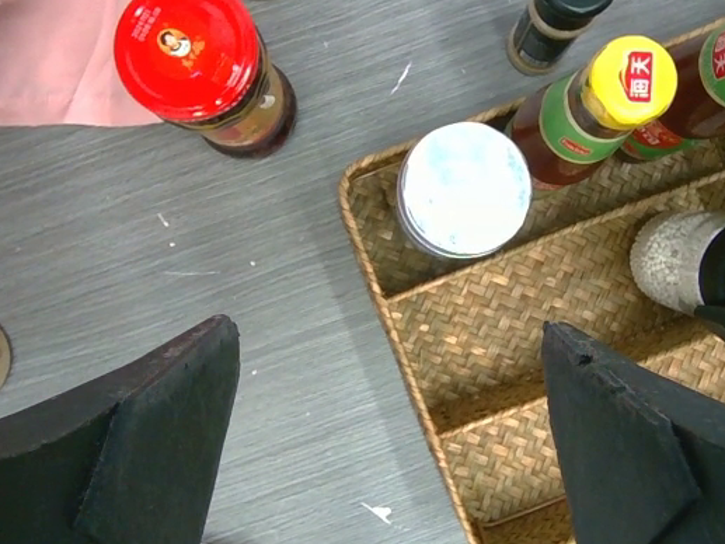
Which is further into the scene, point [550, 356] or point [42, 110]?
point [42, 110]

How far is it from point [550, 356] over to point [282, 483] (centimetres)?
32.2 cm

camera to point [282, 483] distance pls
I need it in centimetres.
41.7 cm

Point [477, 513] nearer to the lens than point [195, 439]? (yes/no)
no

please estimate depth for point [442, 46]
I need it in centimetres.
40.3 cm

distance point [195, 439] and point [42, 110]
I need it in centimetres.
37.6 cm

